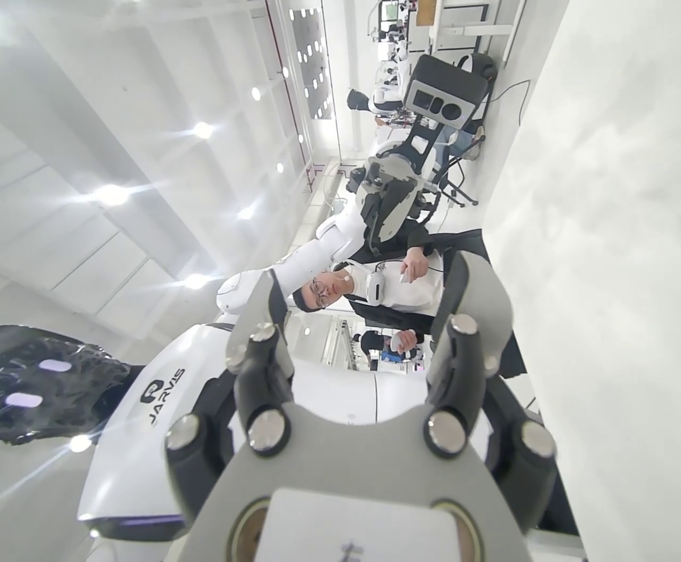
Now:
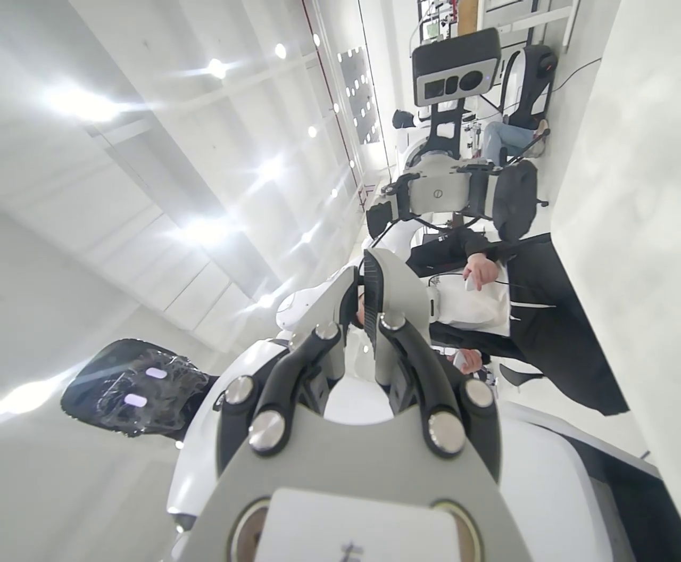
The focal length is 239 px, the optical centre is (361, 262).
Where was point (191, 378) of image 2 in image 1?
[107, 369]
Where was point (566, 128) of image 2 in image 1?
[498, 138]
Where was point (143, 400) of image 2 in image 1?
[37, 399]
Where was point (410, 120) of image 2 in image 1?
[365, 103]
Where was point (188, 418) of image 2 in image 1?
[104, 414]
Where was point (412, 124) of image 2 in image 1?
[366, 108]
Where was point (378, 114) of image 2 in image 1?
[331, 89]
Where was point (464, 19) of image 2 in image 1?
[423, 10]
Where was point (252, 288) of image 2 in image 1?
[177, 267]
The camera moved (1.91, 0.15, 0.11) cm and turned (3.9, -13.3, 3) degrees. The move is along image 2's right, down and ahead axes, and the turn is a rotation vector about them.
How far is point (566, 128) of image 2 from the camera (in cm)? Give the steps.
Same point in image 1: (498, 138)
Lens distortion: small
With the camera's turn undone = (498, 138) rotated by (-3.9, 13.3, -3) degrees = (569, 129)
Disparity in x = 569 - 566 = 3 px, too small to triangulate
Depth by eye ≈ 180.1 cm
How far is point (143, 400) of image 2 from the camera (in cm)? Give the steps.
Same point in image 1: (37, 399)
Lens distortion: too large to triangulate
Depth by eye ≈ 45.6 cm
